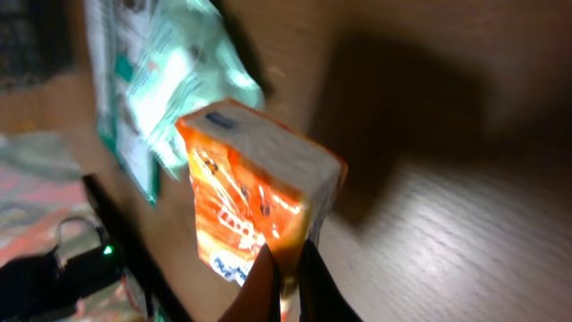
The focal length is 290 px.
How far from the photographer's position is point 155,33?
15.3cm

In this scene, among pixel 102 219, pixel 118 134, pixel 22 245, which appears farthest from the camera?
pixel 22 245

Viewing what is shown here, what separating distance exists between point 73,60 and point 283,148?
43.8cm

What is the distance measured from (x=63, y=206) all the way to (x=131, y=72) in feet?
3.12

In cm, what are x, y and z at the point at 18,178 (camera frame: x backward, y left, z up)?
(-80.6, 74.5, -5.2)

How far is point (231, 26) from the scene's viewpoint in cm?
15.1

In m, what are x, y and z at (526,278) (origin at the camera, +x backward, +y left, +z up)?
(-0.087, -0.074, -0.036)

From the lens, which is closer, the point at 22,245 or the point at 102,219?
the point at 102,219

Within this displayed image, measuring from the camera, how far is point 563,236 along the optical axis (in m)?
0.08

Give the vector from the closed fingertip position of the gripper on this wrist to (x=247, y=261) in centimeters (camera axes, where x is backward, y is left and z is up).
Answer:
(-0.4, 1.2, 0.0)

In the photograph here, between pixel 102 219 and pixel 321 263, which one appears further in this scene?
pixel 102 219

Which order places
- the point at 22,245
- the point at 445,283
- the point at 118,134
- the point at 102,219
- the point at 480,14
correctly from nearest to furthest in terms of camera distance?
the point at 480,14 < the point at 445,283 < the point at 118,134 < the point at 102,219 < the point at 22,245

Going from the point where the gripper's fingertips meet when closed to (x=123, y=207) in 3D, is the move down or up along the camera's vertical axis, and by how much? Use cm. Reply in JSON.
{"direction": "down", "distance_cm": 3.7}

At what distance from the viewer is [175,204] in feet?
0.92

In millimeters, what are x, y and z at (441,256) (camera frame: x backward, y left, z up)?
(-104, -57, -35)

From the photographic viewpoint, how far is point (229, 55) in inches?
5.49

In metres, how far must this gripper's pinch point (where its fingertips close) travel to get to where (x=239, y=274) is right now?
0.02

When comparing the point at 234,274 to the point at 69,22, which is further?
the point at 69,22

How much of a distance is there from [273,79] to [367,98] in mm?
51

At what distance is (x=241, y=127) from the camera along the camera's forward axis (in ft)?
0.30

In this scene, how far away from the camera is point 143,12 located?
0.643ft

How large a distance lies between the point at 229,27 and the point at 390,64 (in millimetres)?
92

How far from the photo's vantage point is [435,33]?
0.284 ft

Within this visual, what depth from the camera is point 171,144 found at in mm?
189

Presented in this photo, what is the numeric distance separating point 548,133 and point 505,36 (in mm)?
28

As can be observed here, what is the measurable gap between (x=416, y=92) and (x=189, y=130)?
0.244 feet

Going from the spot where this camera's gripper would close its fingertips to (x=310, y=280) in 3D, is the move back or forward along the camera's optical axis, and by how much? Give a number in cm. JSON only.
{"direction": "back", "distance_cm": 2.4}
